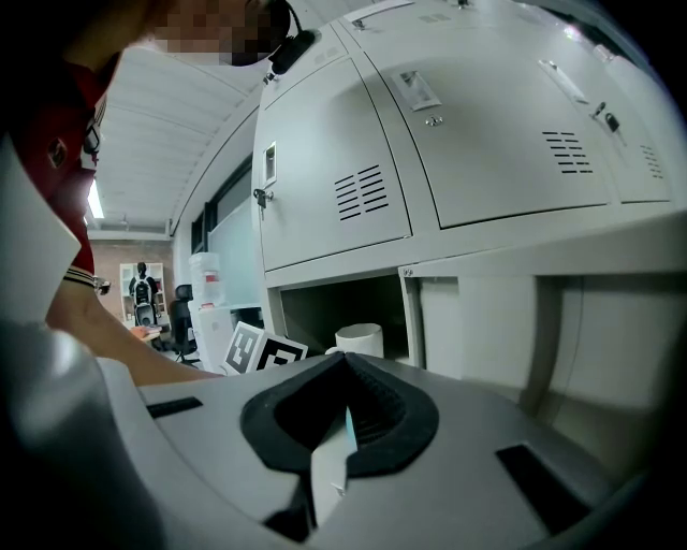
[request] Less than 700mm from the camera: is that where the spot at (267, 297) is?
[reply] Yes.
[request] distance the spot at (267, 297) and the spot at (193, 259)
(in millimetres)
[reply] 1425
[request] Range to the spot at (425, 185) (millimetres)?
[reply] 160
